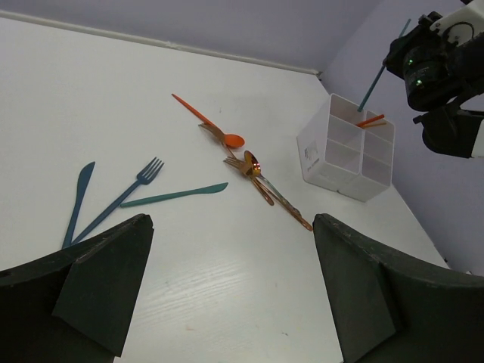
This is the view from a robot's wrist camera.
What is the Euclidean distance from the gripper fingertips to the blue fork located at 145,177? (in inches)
Around 13.2 inches, I'd say.
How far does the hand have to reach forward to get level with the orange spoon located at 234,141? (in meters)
Something like 0.345 meters.
